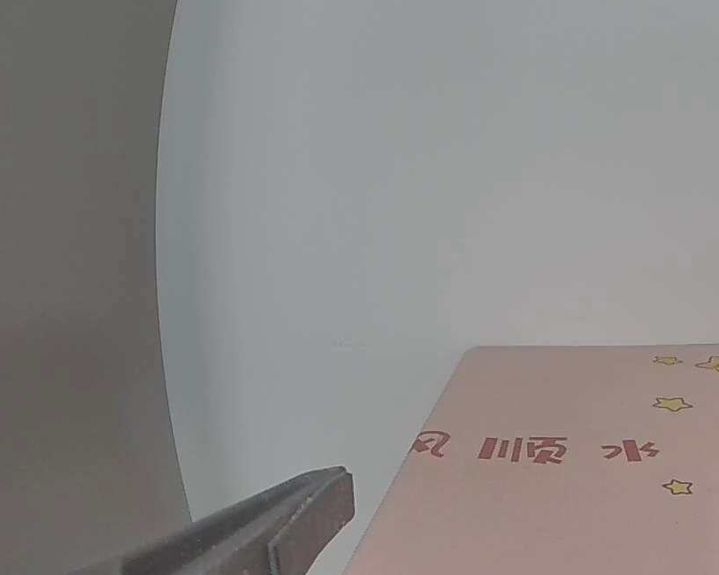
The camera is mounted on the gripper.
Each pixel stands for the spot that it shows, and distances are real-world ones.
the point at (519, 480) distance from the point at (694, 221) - 49.2 cm
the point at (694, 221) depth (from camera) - 52.9 cm
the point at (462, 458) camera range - 33.5 cm
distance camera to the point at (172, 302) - 84.3 cm
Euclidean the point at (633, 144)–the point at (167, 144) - 77.2 cm
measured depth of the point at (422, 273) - 67.9 cm
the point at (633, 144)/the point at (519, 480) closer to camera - The point at (519, 480)
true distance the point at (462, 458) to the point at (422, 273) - 37.6 cm
